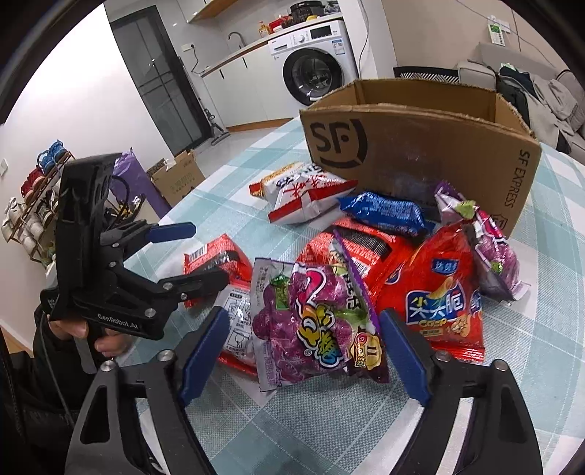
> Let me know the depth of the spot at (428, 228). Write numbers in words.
one hundred twenty-six millimetres
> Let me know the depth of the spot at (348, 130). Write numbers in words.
one hundred fifty-four millimetres
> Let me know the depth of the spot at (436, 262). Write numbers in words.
eighty-nine millimetres
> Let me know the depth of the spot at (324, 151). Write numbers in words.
one hundred eighty-six millimetres
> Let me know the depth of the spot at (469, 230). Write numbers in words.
one hundred millimetres
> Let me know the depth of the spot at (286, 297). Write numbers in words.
one hundred twenty-two millimetres
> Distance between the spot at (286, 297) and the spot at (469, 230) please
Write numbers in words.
one hundred eleven millimetres
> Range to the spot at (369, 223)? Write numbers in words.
one hundred fifty-one millimetres
